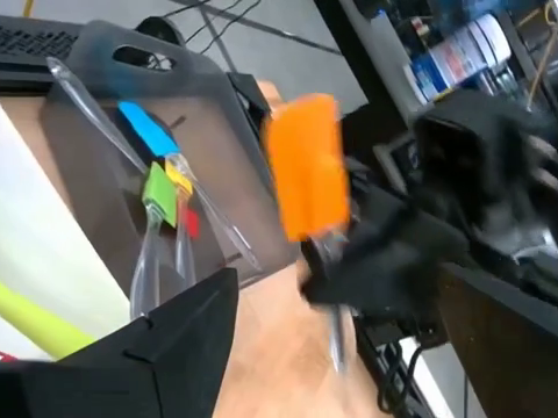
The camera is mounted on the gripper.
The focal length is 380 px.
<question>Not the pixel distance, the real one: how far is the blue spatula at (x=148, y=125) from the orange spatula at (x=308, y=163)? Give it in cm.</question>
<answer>around 22.3 cm</answer>
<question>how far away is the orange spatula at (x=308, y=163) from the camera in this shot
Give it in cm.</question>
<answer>around 15.2 cm</answer>
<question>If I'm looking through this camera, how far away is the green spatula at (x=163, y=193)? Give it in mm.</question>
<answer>around 280 mm</answer>
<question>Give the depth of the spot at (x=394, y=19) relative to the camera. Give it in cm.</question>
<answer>around 93.5 cm</answer>
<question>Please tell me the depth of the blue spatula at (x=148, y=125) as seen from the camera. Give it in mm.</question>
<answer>around 330 mm</answer>
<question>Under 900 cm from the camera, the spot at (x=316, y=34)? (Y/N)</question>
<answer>Y</answer>
